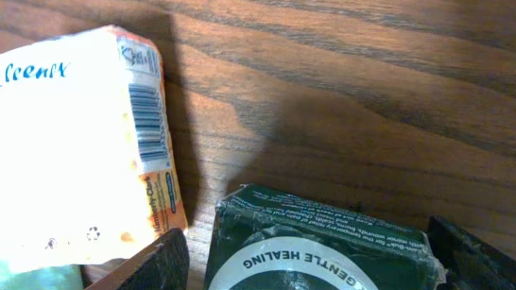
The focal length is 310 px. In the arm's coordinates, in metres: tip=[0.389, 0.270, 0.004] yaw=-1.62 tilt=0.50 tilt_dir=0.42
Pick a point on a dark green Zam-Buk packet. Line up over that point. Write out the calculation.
Dark green Zam-Buk packet: pixel (307, 256)
Where the gripper would land: (299, 253)
Offset right in the image ~ 0.007 m
Offset up in the image ~ 0.005 m
Image right, in the arm's axes = (cos(yaw), sin(yaw)) = (cos(-1.62), sin(-1.62)) = (-0.049, -0.999)
Image up, in the arm's axes = (-sin(yaw), cos(yaw)) = (0.999, -0.049)
Move = offset right * image right + offset up * image up = 0.007 * (-0.049, -0.999) + 0.005 * (0.999, -0.049) = (0.005, -0.007) m
Goal = tip + move = (0.389, 0.270) + (0.005, -0.007) = (0.394, 0.263) m
Length of the move = sqrt(0.005**2 + (-0.007)**2) = 0.009 m
Already lined up (within 0.02 m)? 0.009 < 0.02, so yes
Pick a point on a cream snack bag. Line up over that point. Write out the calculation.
Cream snack bag: pixel (91, 202)
Where the gripper would land: (299, 253)
Offset right in the image ~ -0.059 m
Offset up in the image ~ 0.015 m
Image right, in the arm's axes = (cos(yaw), sin(yaw)) = (cos(-1.62), sin(-1.62)) = (-0.049, -0.999)
Image up, in the arm's axes = (-sin(yaw), cos(yaw)) = (0.999, -0.049)
Move = offset right * image right + offset up * image up = -0.059 * (-0.049, -0.999) + 0.015 * (0.999, -0.049) = (0.018, 0.058) m
Goal = tip + move = (0.389, 0.270) + (0.018, 0.058) = (0.407, 0.328) m
Length of the move = sqrt(0.018**2 + 0.058**2) = 0.061 m
Already lined up (within 0.02 m)? 0.061 >= 0.02, so no
